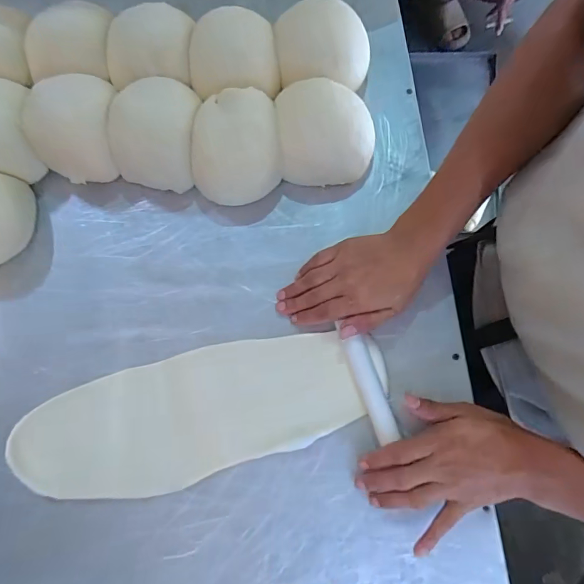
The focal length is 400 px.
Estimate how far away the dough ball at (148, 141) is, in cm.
45.6
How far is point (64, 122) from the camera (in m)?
0.418
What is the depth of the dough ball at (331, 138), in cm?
45.2
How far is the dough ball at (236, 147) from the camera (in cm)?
44.7
